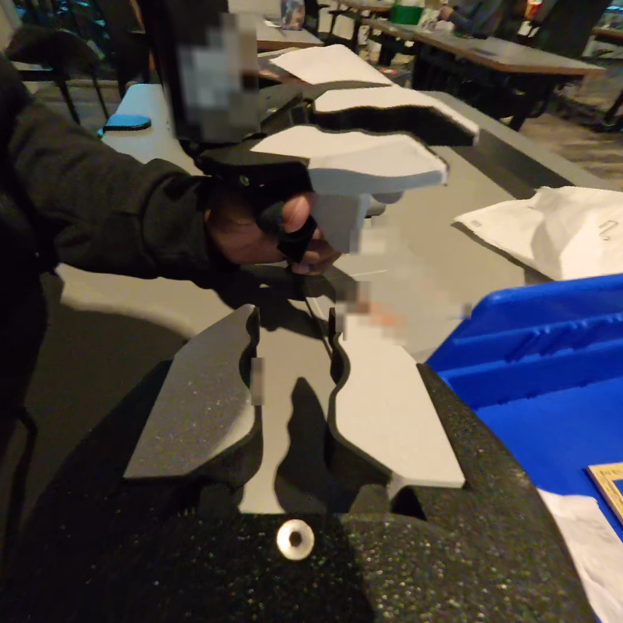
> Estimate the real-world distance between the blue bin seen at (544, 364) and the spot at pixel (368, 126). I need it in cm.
Roughly 16.6 cm.
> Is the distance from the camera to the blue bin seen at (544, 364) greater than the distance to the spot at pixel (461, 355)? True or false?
true
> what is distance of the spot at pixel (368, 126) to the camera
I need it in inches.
Looks like 6.4 in.
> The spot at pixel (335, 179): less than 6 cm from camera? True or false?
false
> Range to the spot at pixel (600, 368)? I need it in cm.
21.3 cm or so.
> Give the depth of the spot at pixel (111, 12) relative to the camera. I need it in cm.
Maybe 163.3 cm.
